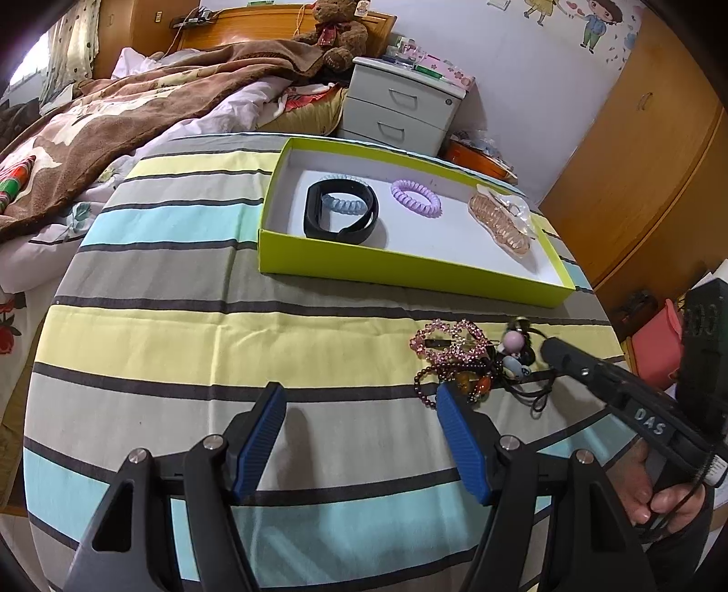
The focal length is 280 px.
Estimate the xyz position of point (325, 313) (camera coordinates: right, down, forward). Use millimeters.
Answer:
(-21, 0, 165)

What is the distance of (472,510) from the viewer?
11.8 cm

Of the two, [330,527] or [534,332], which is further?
[534,332]

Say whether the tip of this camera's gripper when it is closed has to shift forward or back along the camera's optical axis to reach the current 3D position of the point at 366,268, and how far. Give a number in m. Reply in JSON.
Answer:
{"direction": "forward", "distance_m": 0.040}

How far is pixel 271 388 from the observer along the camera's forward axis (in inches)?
4.24

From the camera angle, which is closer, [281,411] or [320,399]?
[281,411]

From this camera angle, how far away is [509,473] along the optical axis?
6.1 cm

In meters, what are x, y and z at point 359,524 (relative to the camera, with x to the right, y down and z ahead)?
(0.000, 0.100, 0.105)

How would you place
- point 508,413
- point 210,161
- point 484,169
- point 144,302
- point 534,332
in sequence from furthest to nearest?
point 484,169 > point 210,161 > point 534,332 > point 508,413 > point 144,302

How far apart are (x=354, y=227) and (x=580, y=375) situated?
0.18 m

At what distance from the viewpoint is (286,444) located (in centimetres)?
11.9

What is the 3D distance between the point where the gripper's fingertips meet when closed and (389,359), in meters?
0.03

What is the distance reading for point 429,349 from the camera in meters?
0.17

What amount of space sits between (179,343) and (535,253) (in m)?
0.33

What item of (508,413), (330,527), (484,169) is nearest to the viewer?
(330,527)

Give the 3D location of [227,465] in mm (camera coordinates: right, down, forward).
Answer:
(-39, 44, 66)

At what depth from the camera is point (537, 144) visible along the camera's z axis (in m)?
0.99

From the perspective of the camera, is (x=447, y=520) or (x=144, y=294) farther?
(x=144, y=294)

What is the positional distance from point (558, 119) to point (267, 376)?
1.56 m

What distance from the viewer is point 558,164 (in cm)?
100.5

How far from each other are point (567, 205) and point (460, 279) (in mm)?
1171

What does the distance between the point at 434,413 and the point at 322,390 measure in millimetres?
64

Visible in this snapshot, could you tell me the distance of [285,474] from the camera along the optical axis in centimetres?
11.1

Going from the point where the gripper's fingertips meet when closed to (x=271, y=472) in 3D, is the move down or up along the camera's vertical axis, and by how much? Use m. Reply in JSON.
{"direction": "down", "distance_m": 0.039}

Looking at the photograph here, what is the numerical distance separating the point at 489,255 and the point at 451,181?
9.8 centimetres

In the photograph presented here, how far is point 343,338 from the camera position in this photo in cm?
15.9

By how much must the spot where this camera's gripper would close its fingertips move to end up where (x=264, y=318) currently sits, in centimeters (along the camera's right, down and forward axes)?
(-5.4, -3.2, 2.1)
